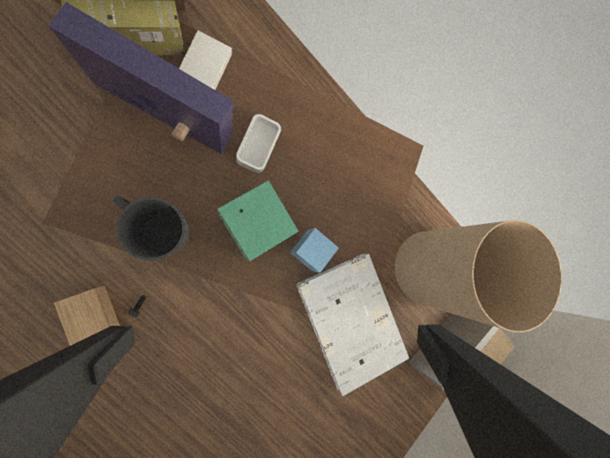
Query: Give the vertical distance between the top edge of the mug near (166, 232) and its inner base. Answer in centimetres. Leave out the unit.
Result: 9.2
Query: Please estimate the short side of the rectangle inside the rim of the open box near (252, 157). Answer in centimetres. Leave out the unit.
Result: 4.0
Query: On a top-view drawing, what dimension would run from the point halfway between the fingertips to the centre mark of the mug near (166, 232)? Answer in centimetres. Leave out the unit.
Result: 11.6
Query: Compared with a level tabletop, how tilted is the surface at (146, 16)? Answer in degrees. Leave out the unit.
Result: 0
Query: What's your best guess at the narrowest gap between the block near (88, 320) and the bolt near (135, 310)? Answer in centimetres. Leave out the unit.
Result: 1.8
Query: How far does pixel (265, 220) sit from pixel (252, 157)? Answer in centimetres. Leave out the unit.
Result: 13.0
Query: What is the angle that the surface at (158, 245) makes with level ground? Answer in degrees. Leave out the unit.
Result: 1
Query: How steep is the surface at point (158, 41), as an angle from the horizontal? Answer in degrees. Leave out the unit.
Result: 90
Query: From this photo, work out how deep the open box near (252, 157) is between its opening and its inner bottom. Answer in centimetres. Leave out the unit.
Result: 1.7
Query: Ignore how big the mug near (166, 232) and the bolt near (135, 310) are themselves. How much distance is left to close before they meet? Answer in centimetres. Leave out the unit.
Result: 6.0
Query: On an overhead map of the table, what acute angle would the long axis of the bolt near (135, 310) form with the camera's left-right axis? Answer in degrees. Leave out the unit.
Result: 61
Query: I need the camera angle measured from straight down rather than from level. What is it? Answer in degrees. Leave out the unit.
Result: 15
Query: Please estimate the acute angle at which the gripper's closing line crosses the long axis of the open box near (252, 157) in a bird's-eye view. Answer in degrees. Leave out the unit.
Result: 67
